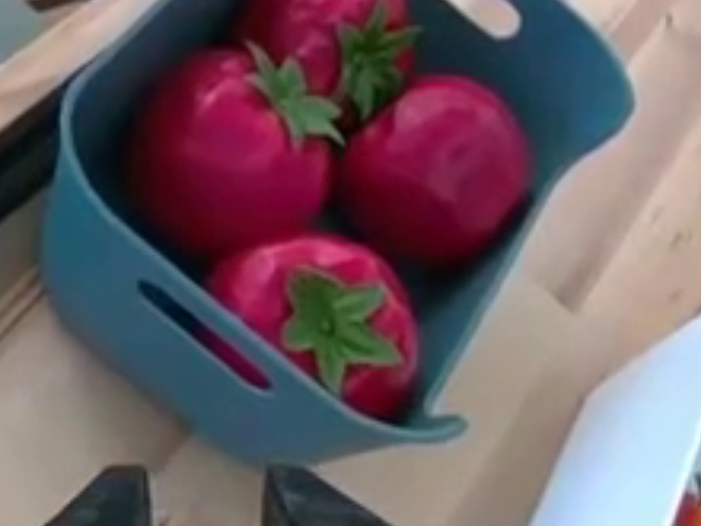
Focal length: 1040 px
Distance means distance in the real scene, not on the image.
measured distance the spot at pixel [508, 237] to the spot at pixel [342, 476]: 103 millimetres.
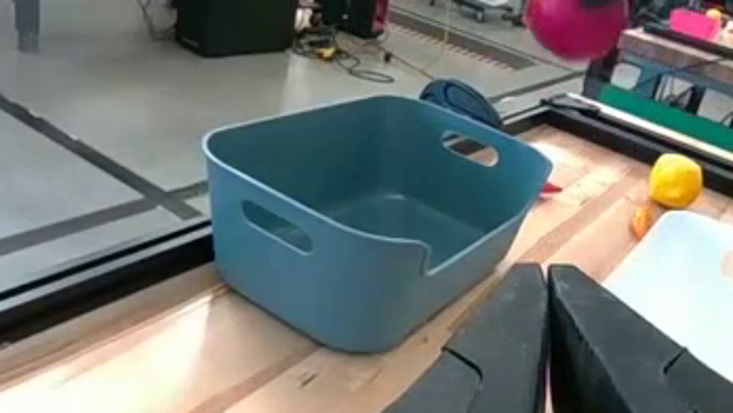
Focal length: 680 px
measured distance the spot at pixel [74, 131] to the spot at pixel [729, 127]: 2245 millimetres.
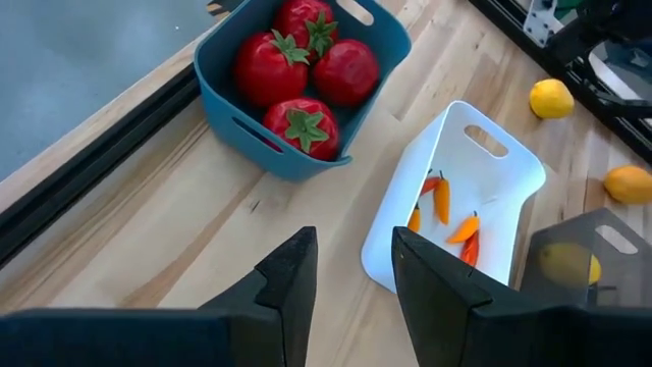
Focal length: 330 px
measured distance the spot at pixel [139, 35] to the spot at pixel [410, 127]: 1326 millimetres.
